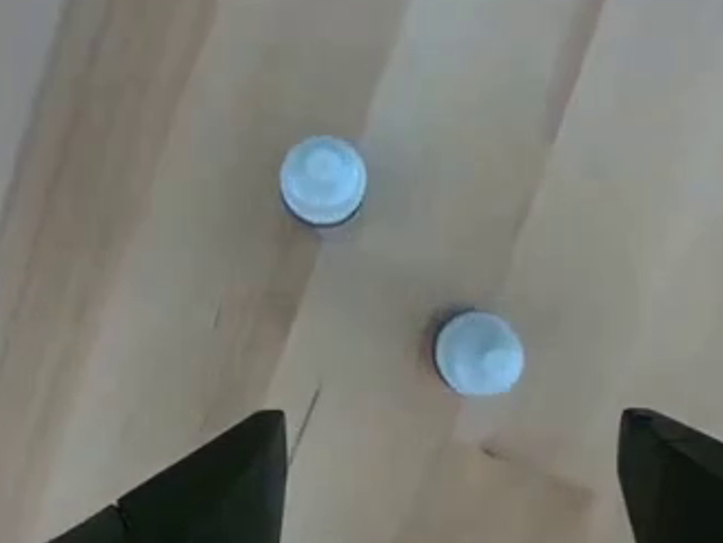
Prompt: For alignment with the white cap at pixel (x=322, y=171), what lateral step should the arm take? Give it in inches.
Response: left 1.0

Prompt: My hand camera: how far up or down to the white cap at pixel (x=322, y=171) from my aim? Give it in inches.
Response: up 1.4

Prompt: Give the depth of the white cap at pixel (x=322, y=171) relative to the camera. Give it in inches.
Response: 5.3

